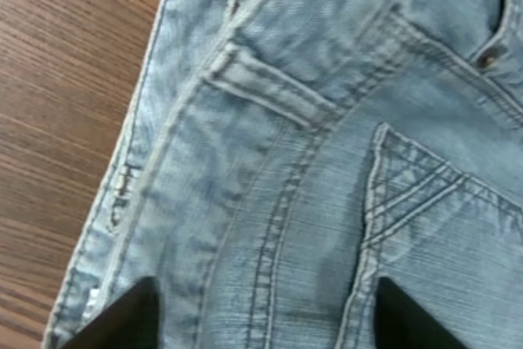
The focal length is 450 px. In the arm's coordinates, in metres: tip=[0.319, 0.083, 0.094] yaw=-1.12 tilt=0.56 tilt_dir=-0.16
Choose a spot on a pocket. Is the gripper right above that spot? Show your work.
Pocket: at (457, 258)
Spot straight below the gripper: (195, 227)
Gap right in the picture ≈ 0.135 m
Gap up in the picture ≈ -0.026 m
Picture right, in the arm's axes = (cos(yaw), sin(yaw)) = (cos(-1.12), sin(-1.12)) = (0.436, -0.900)
Picture up, in the arm's axes = (-sin(yaw), cos(yaw)) = (0.900, 0.436)
Move = gap right × picture right + gap up × picture up = 0.135 × (0.436, -0.900) + (-0.026) × (0.900, 0.436) = (0.035, -0.133) m
Goal = tip + move = (0.319, 0.083) + (0.035, -0.133) = (0.354, -0.050) m
Distance to move = √(0.035² + (-0.133)²) = 0.138 m
Lined up (within 0.02 m)? 0.138 ≥ 0.02, so no
